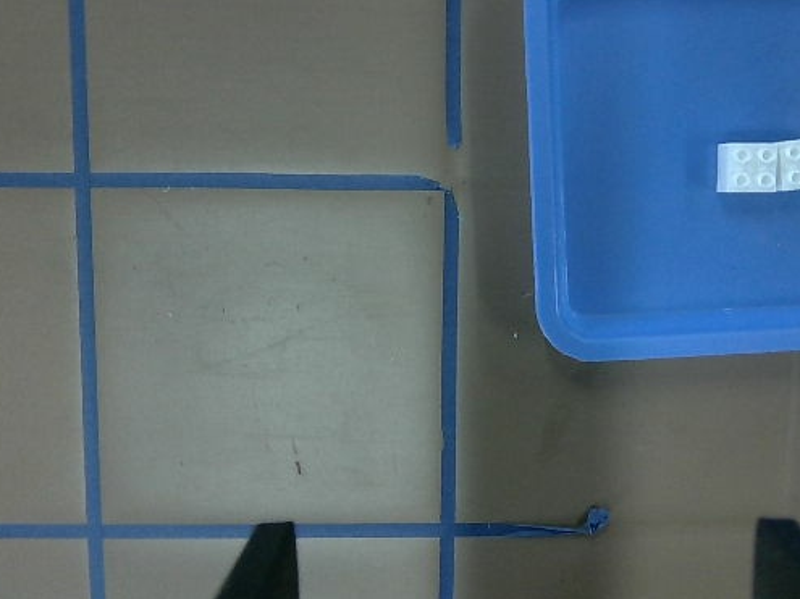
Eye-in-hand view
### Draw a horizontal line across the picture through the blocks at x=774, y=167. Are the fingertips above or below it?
Below.

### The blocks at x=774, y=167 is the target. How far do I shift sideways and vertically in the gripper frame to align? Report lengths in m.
0.183 meters to the right / 0.083 meters up.

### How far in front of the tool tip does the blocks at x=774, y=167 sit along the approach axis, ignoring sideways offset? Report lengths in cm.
~33.2 centimeters.

